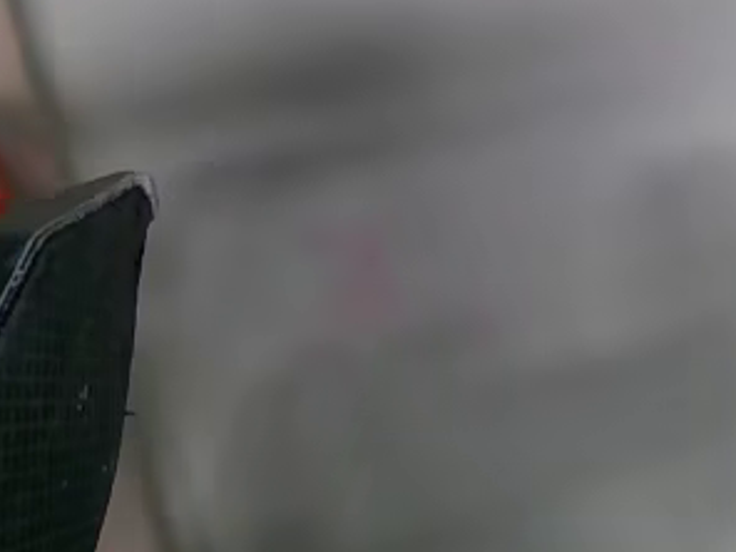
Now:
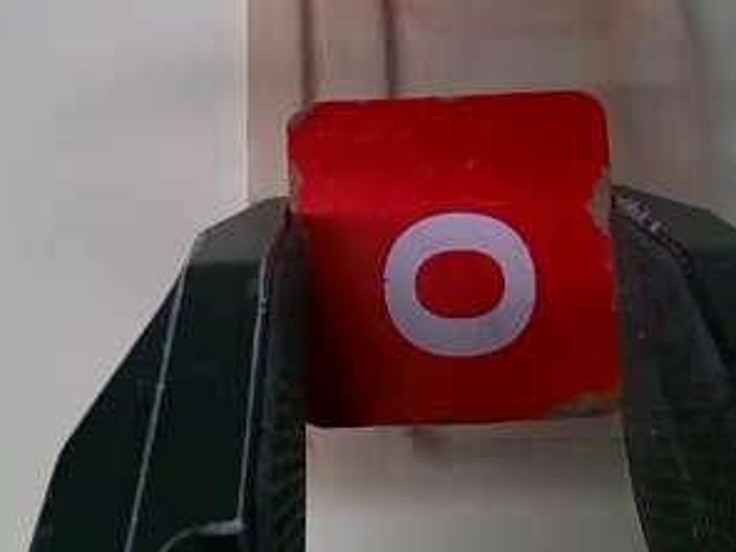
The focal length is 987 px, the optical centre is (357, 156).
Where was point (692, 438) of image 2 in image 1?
on the gripper
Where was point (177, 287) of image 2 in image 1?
on the gripper
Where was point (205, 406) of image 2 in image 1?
on the gripper
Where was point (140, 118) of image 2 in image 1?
out of view
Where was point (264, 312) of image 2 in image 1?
on the gripper
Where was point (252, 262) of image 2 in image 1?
on the gripper
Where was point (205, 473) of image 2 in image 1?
on the gripper
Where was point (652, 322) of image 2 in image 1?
on the gripper
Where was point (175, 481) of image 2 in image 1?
on the gripper
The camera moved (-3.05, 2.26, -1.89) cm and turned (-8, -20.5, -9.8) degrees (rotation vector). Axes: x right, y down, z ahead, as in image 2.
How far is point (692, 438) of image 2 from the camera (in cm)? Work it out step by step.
Match in image 1: it moves with the camera, so can't triangulate
Depth by eye ≈ 7.1 cm
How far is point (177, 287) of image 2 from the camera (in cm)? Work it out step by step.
Match in image 1: it moves with the camera, so can't triangulate
Depth by eye ≈ 7.8 cm
